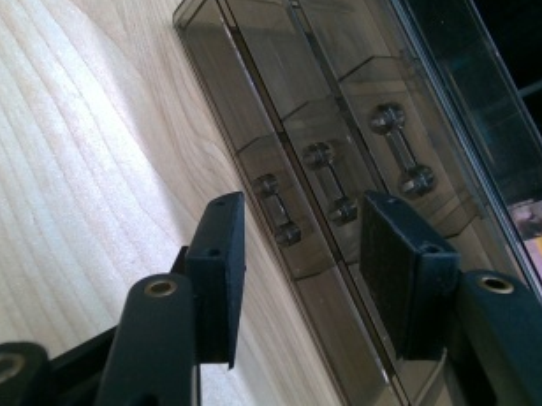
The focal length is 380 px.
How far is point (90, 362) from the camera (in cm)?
6.2
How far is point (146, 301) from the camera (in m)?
0.063
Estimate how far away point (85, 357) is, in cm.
6.2
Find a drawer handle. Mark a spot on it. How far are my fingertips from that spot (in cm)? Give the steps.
Where the fingertips would meet: pixel (300, 217), depth ≈ 11.2 cm
Drawer handle: pixel (388, 118), depth ≈ 13.5 cm
Ahead = object depth - fingertip depth = 13.5 - 11.2 = 2.3 cm
Right of the fingertips ≈ 3.3 cm
Down from the fingertips ≈ -3.4 cm
Total distance = √(ahead² + right² + down²) = √(2.3² + 3.3² + (-3.4)²) = 5.3 cm
